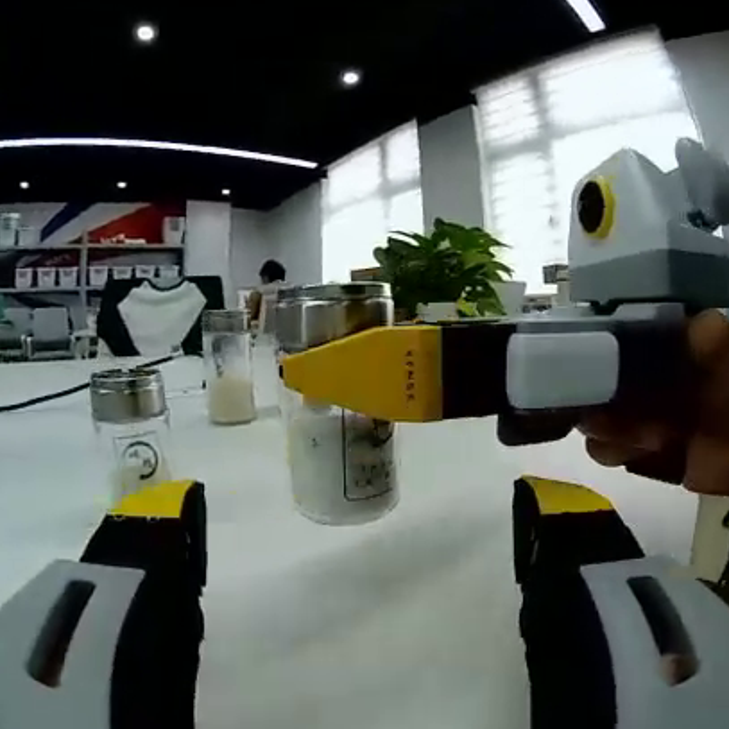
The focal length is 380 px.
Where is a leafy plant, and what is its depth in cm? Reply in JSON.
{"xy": [452, 264], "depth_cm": 92.8}
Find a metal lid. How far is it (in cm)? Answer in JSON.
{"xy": [126, 394], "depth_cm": 16.1}
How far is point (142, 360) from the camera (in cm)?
86.9
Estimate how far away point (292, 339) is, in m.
0.123
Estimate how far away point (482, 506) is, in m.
0.197
